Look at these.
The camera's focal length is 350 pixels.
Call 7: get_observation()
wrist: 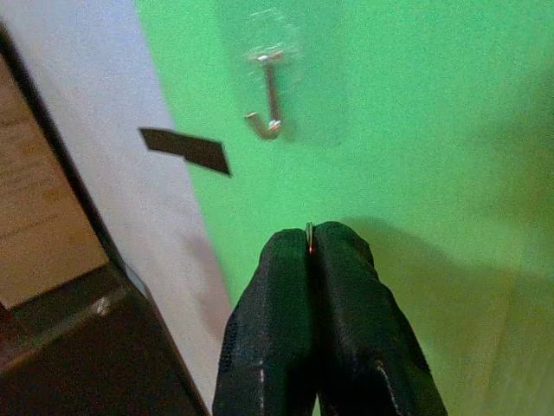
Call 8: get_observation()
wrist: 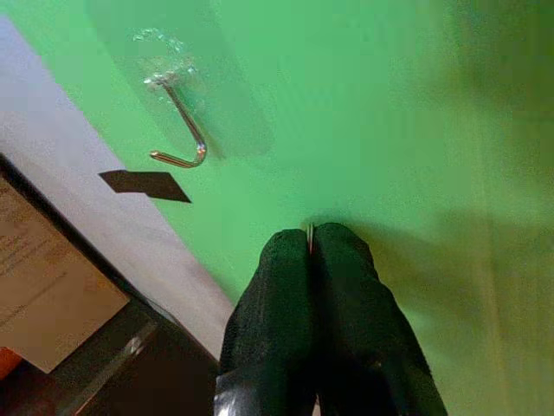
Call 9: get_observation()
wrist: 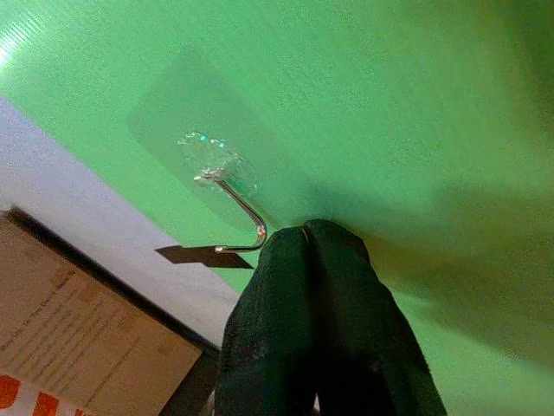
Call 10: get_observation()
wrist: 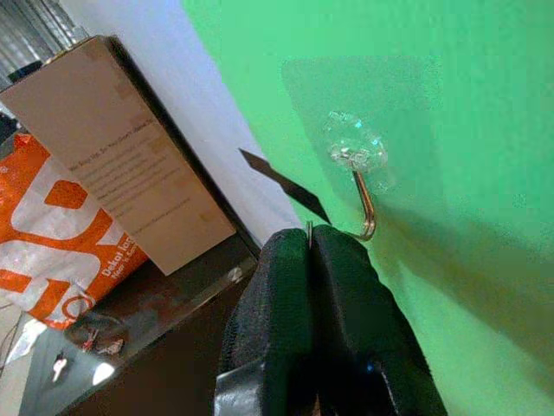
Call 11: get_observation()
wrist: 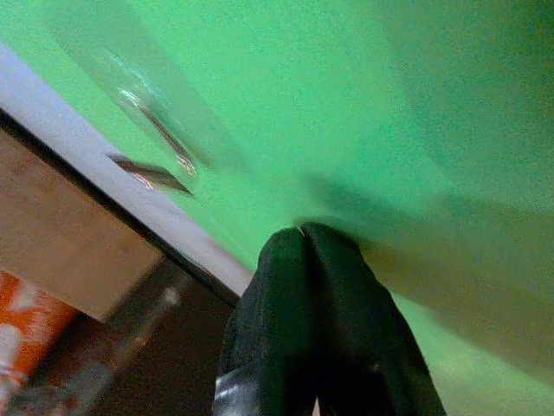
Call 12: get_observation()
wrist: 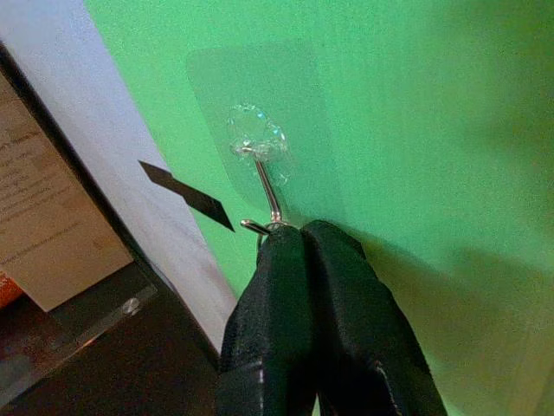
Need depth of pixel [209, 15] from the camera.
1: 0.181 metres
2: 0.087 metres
2
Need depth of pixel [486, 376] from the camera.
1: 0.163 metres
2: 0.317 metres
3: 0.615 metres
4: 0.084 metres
4
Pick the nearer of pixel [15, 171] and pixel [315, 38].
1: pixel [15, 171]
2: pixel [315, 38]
2
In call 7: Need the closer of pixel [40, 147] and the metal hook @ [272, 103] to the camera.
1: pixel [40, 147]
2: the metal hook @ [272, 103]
2
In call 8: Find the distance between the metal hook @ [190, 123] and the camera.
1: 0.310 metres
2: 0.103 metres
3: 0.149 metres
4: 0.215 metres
2
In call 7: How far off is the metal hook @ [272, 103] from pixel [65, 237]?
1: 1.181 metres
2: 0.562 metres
2
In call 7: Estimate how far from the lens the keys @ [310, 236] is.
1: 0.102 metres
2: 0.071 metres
1
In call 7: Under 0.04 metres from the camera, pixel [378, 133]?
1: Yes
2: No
2
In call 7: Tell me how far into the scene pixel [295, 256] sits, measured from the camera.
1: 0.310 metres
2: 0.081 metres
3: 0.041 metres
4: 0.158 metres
2
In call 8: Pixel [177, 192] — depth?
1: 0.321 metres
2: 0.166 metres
2
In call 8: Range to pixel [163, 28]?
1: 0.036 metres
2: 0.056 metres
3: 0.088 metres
3
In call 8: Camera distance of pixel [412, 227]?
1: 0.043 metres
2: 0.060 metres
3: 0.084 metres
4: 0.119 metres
3
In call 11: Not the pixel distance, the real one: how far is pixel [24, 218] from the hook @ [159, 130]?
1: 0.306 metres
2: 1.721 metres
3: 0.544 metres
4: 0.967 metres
3
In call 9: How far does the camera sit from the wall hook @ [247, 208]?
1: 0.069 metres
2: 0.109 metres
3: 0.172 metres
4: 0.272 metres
2
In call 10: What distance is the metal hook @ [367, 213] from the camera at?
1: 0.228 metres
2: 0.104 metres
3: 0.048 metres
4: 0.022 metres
2
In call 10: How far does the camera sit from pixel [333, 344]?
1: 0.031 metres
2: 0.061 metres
2
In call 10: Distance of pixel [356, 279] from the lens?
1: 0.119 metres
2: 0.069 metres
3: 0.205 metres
2
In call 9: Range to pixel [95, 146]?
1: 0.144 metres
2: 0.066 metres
1
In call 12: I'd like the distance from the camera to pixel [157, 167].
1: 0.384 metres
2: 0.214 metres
2
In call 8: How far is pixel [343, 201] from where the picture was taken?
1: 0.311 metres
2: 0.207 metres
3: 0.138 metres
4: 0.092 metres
4
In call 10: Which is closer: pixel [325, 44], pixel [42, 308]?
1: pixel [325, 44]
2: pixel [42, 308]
1
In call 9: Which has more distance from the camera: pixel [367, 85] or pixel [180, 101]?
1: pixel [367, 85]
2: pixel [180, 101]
2
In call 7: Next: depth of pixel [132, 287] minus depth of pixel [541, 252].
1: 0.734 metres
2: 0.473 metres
2
